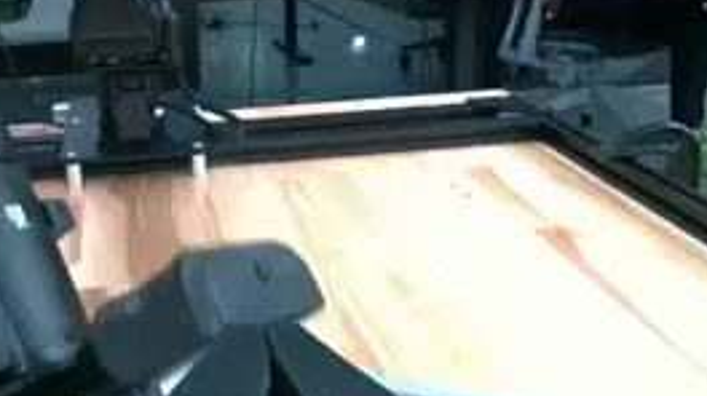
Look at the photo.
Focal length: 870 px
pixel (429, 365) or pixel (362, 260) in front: pixel (429, 365)
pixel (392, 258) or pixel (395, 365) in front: pixel (395, 365)
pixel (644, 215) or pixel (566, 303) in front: pixel (566, 303)
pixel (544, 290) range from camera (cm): 54.9
